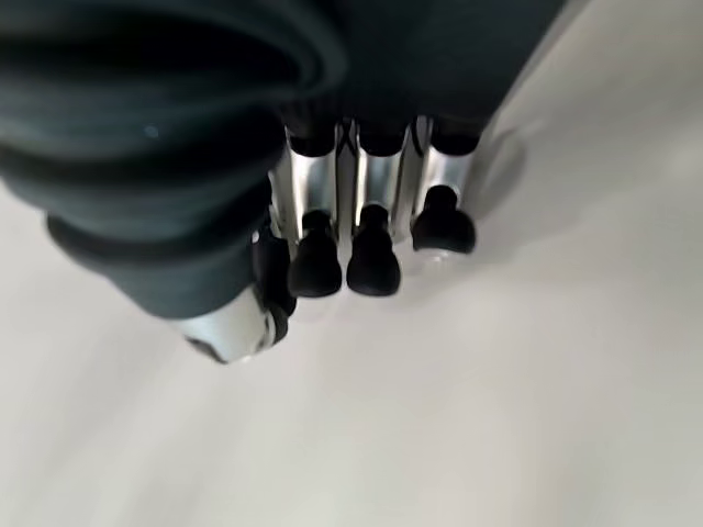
Depth to the spot at (642, 179), please. Answer in centimeters. Answer in JSON.
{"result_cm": 19.3}
What's the camera-distance offset of the spot at (344, 210) beyond the spot at (325, 41)? Answer in centimeters. Answer in JSON.
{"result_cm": 7.3}
What's the length of the vector from the spot at (325, 41) to the spot at (324, 88)? Answer in centimeters. Answer in JSON.
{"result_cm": 1.5}
Looking at this photo, what's the depth of the spot at (324, 88)? Answer in centimeters. Answer in JSON.
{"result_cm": 7.4}
Quick one: depth of the spot at (52, 90)? Answer in centimeters. Answer in JSON.
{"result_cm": 4.3}
